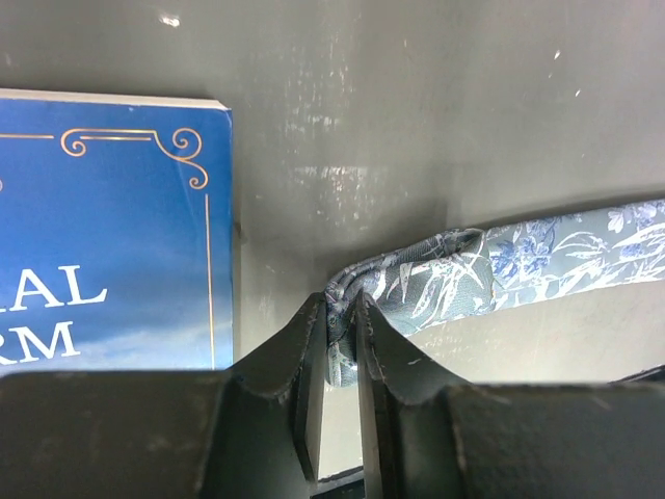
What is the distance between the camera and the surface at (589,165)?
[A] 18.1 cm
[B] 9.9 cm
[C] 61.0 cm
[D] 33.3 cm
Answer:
[A]
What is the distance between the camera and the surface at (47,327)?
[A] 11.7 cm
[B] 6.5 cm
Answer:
[A]
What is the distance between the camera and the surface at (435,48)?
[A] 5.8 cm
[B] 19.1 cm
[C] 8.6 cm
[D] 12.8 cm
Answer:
[D]
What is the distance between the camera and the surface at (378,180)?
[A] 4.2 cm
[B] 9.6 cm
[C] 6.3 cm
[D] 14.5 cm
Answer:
[D]
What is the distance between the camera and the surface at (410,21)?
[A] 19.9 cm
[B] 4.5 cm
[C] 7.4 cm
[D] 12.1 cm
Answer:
[D]
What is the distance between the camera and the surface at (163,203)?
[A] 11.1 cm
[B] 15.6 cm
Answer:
[A]
